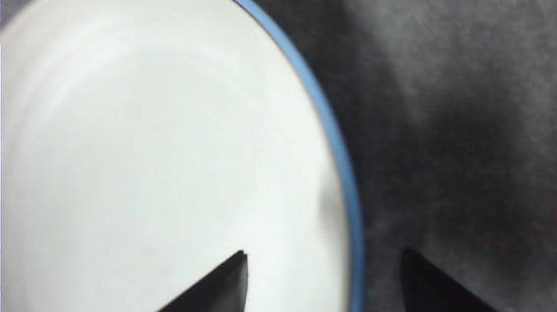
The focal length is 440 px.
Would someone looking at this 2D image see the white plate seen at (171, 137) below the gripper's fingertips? No.
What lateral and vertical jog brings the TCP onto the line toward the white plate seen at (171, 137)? 6.1 centimetres to the left and 1.6 centimetres up.
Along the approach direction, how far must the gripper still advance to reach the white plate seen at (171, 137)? 6.4 centimetres.
